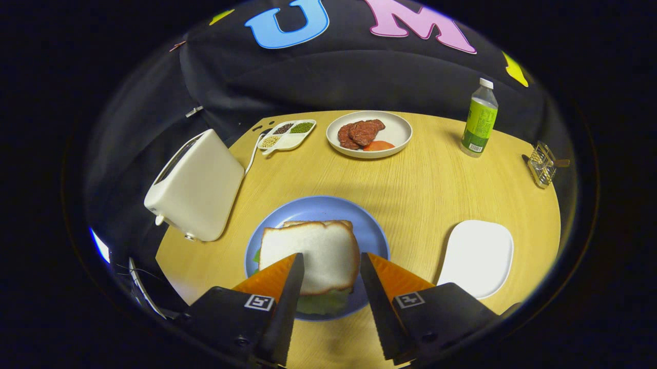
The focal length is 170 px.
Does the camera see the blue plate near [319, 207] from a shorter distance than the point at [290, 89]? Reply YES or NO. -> YES.
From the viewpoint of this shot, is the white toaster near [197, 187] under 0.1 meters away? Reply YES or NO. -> NO.
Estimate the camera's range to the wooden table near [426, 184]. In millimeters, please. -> 264 millimeters.
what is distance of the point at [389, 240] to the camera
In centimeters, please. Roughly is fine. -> 22 centimeters.
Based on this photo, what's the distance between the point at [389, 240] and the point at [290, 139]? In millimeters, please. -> 380 millimeters.
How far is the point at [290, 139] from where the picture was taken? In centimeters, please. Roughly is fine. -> 44 centimeters.
